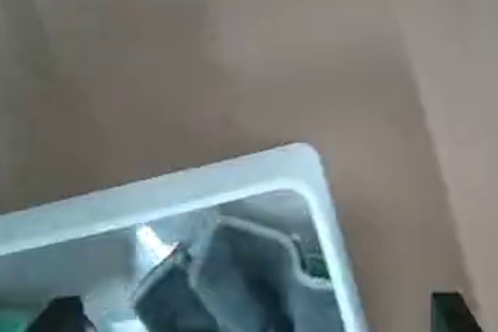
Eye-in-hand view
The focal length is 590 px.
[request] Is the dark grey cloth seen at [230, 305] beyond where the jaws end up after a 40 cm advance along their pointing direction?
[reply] No.
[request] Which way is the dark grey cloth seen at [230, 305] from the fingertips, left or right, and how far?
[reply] 31 mm to the left.
